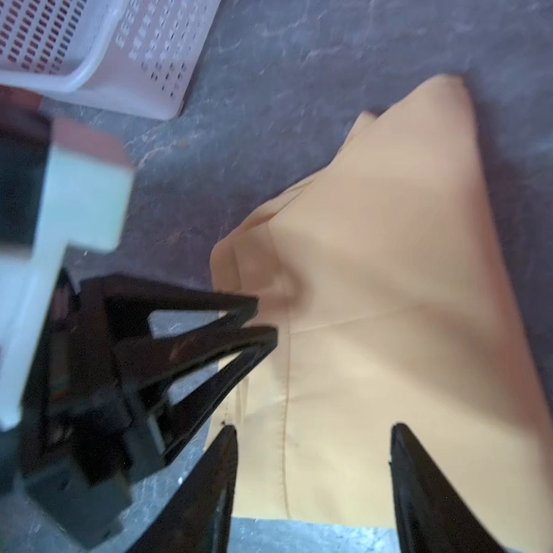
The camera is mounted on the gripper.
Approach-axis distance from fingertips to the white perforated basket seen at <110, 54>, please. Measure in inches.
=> Counting only the direction the gripper points, the white perforated basket seen at <110, 54> is ahead of the jaw tips by 9.0 inches.
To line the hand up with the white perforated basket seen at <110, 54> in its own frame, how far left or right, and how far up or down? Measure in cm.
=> The alignment correction needed for the white perforated basket seen at <110, 54> in the tool frame is 16.2 centimetres left and 12.1 centimetres up.
